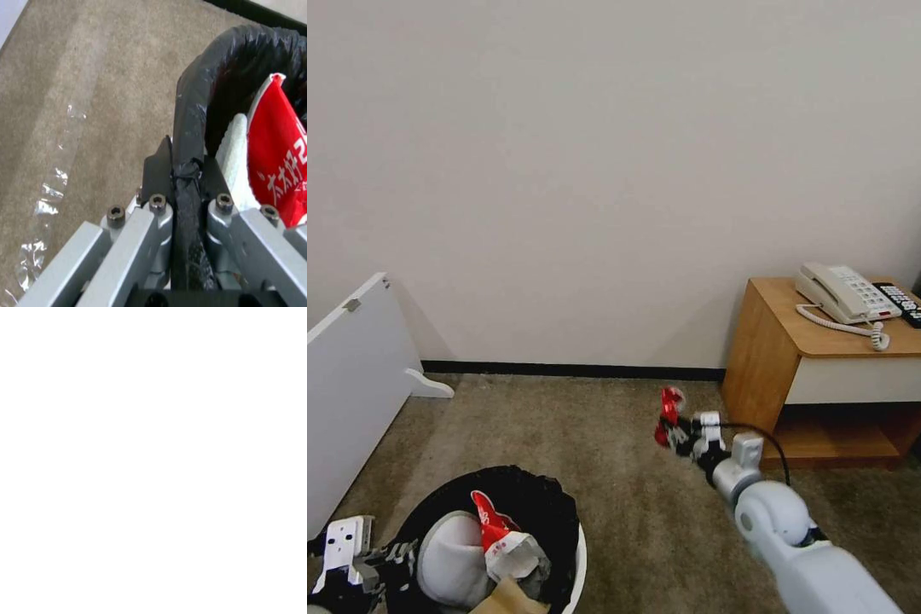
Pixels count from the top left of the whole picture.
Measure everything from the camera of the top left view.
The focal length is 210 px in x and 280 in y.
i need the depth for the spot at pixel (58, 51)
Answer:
23.2 inches.
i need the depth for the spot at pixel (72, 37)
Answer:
24.2 inches.
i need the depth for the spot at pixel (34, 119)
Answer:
20.2 inches.
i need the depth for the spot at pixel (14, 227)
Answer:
17.0 inches.
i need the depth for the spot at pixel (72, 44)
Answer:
23.9 inches.
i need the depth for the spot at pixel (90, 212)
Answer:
18.5 inches.
